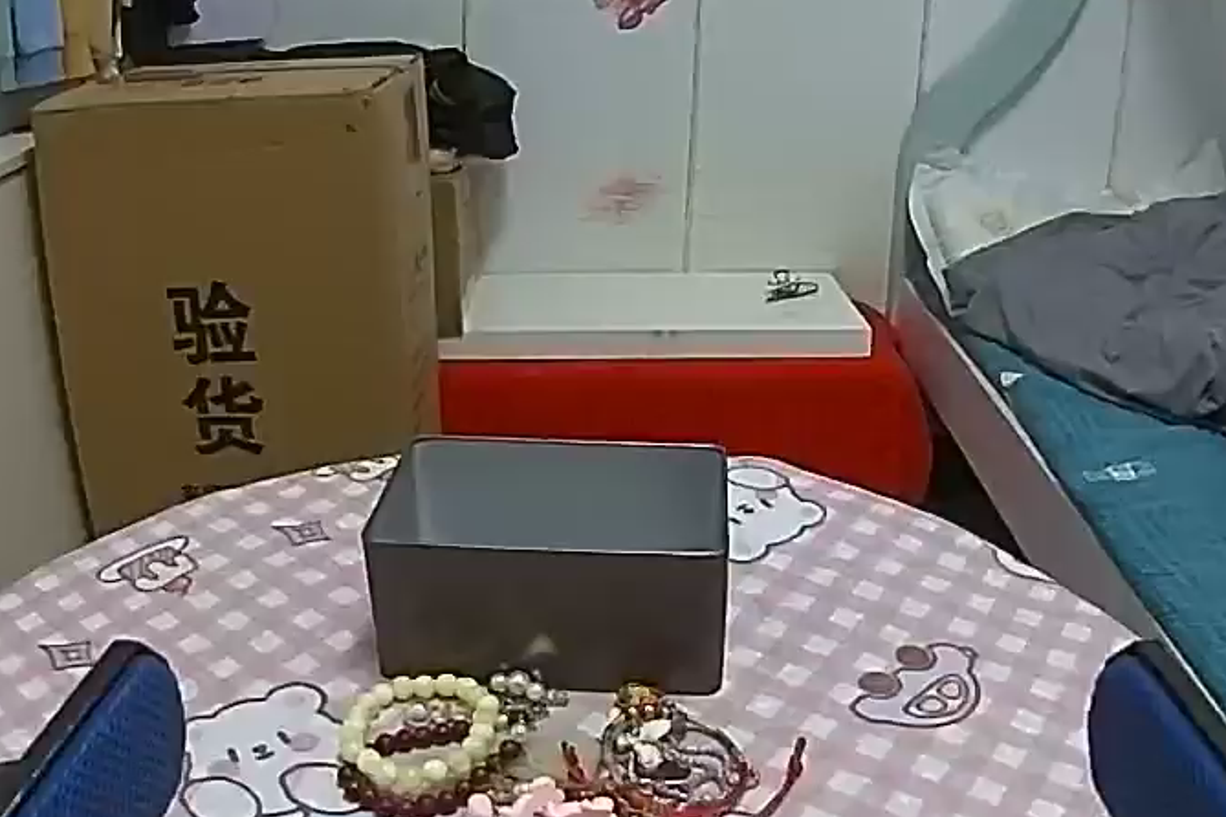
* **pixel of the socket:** Not found.
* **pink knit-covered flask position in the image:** Not in the image.
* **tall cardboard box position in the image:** <233, 297>
